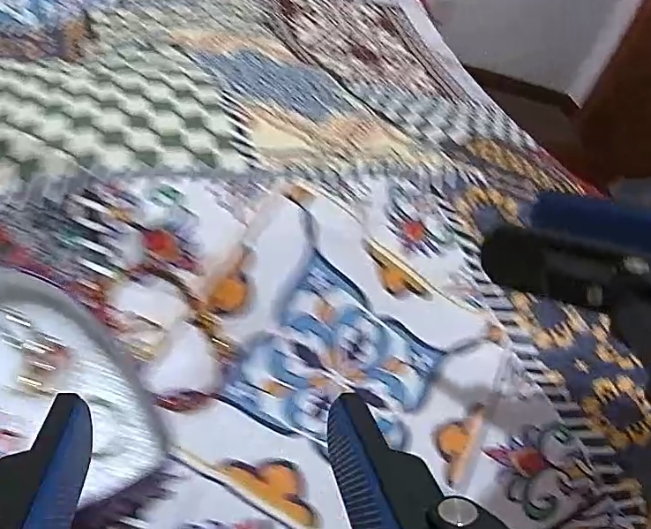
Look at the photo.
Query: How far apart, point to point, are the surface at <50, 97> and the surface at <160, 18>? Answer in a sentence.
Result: The distance is about 26.0 centimetres.
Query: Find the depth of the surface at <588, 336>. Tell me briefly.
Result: Around 26.9 centimetres.
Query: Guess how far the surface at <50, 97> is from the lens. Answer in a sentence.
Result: It's roughly 25.4 centimetres from the lens.
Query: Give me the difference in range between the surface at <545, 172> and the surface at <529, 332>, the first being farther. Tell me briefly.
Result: Something like 10.4 centimetres.
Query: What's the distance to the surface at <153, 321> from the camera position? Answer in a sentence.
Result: Its depth is about 21.7 centimetres.
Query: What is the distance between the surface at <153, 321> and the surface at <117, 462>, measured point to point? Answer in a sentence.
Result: I'd say 7.6 centimetres.
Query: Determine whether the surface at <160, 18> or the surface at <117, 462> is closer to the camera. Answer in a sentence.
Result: The surface at <117, 462> is the nearer one.
